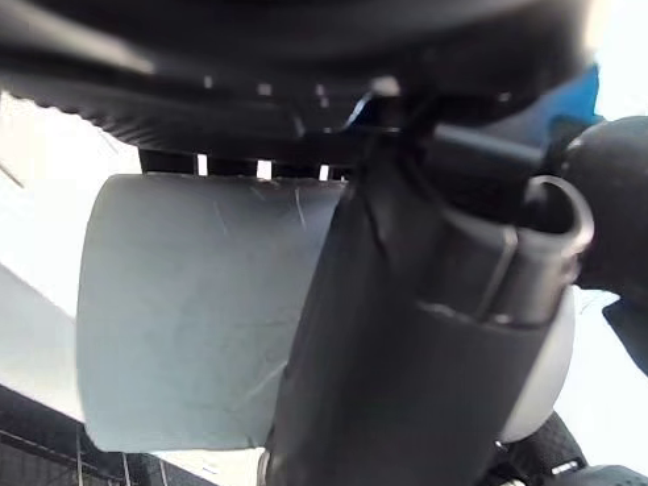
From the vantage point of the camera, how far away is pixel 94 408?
7.9 centimetres

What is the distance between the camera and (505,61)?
1.90 inches

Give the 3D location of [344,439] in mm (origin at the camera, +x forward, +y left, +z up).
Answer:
(57, -3, -28)

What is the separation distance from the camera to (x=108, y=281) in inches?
3.12

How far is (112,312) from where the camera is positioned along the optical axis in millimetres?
78

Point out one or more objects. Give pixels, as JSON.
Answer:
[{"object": "cup", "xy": [195, 323]}]

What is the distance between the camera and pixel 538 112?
0.177 feet

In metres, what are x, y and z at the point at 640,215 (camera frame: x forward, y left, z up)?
(0.069, -0.053, 0.005)

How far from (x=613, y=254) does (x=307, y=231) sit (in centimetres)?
5.6

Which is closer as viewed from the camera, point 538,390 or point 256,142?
point 256,142

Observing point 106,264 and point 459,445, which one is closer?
point 459,445

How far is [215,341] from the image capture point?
0.259 ft

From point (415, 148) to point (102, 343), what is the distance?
0.229 ft

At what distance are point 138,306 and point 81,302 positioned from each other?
0.038ft

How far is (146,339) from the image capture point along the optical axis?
0.258 feet

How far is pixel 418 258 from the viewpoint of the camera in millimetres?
48

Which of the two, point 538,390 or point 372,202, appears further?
point 538,390

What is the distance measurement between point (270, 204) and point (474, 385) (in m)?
0.055
